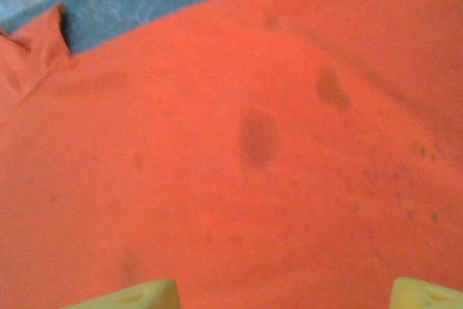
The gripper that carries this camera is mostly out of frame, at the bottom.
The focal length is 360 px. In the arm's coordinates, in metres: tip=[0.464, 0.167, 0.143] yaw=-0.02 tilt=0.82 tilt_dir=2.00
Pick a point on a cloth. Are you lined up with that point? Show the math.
Cloth: pixel (320, 134)
Where the gripper would land if it went straight down: (375, 275)
Gap right in the image ≈ -0.029 m
Gap up in the image ≈ 0.087 m
Image right, in the arm's axes = (cos(yaw), sin(yaw)) = (cos(-0.02), sin(-0.02)) = (1.000, -0.020)
Image up, in the arm's axes = (-sin(yaw), cos(yaw)) = (0.020, 1.000)
Move = gap right × image right + gap up × image up = -0.029 × (1.000, -0.020) + 0.087 × (0.020, 1.000) = (-0.027, 0.088) m
Target = tip + move = (0.464, 0.167) + (-0.027, 0.088) = (0.437, 0.255) m
Length of the move = √((-0.027)² + 0.088²) = 0.092 m
Lined up (within 0.02 m)? 0.092 ≥ 0.02, so no
